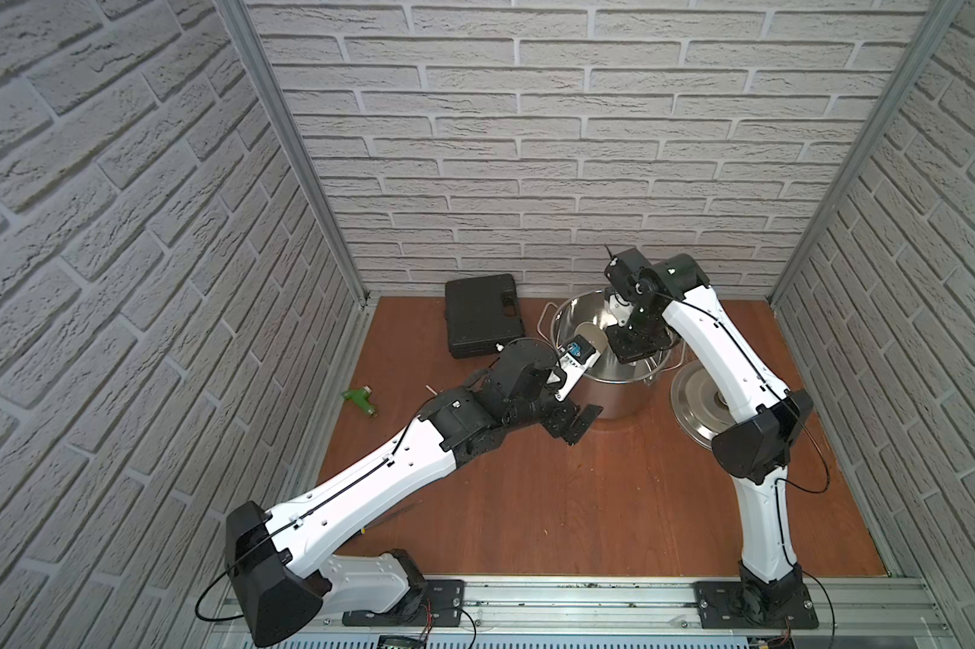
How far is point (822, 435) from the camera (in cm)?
97.2
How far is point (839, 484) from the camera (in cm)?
90.1
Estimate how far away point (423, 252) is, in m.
1.160
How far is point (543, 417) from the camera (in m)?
0.603
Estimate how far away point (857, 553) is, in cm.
81.9
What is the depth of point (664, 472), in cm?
91.1
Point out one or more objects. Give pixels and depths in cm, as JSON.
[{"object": "black plastic tool case", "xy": [473, 306], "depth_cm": 114.9}]
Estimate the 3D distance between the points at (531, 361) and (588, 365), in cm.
12.9
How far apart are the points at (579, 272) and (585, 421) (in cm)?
66.2
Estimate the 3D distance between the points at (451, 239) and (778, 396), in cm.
86.2
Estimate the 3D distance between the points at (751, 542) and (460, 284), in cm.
88.0
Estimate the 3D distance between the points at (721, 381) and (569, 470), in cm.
44.9
